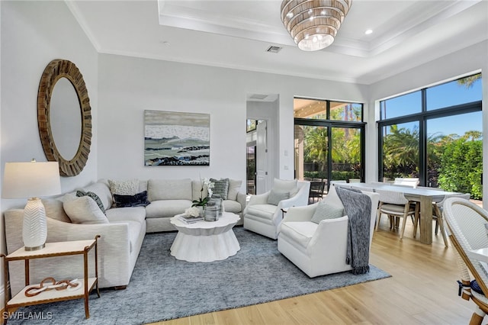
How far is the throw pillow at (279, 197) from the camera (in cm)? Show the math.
Edge pixels: (267, 197), (289, 197)
Actual size ≈ 38.9 cm
Size in the image = 289 - 267 = 22 px
Focal length ≈ 240 px
Depth = focal length * actual size / size in the image = 240 * 38.9 / 22 = 424.4 cm
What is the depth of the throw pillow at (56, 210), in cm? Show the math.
Edge pixels: (41, 199), (70, 222)
Actual size ≈ 35.2 cm
Size in the image = sqrt((70 - 41)^2 + (222 - 199)^2) = 37 px
Depth = focal length * actual size / size in the image = 240 * 35.2 / 37 = 228.3 cm
